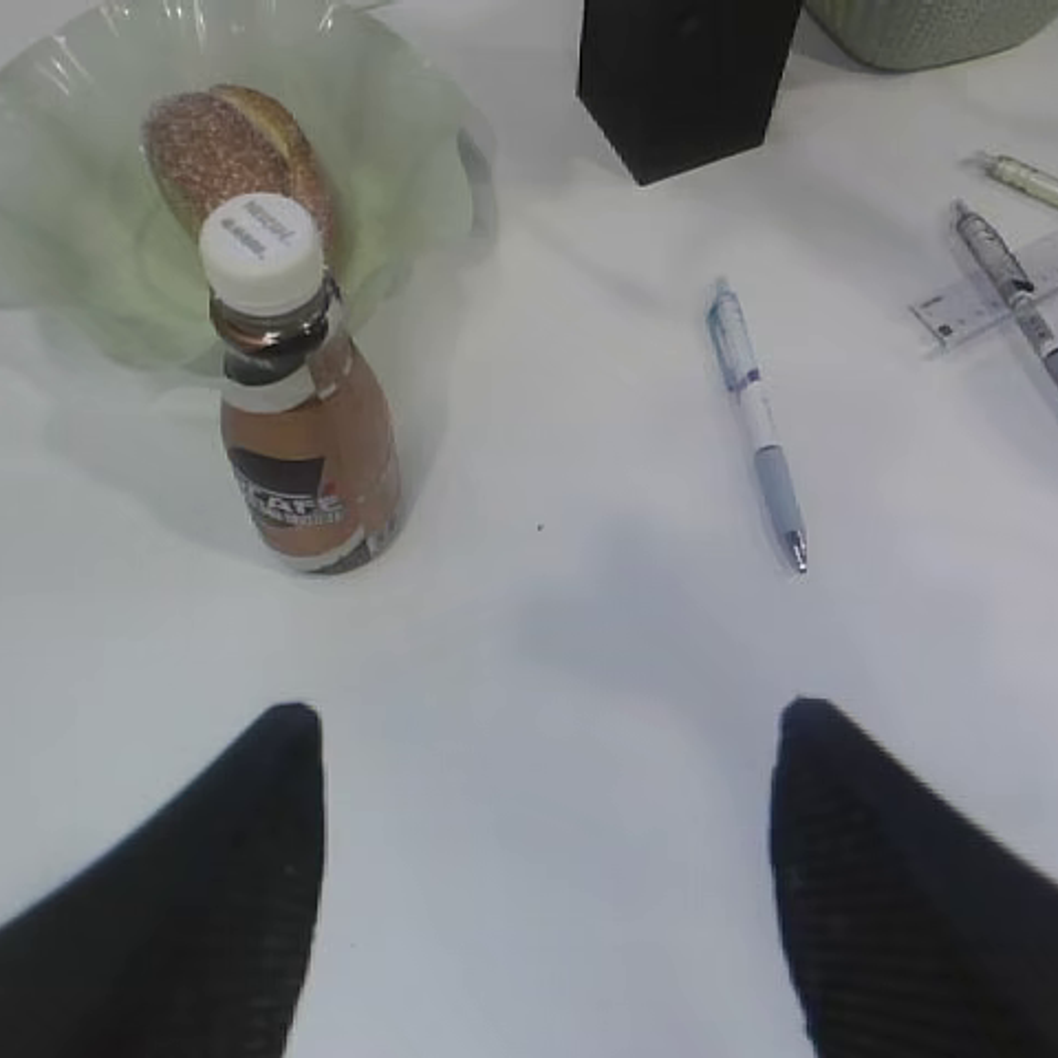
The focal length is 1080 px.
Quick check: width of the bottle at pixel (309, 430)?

46 mm.

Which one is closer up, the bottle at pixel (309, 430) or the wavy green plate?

The bottle.

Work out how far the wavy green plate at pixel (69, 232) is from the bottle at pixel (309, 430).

218 mm.

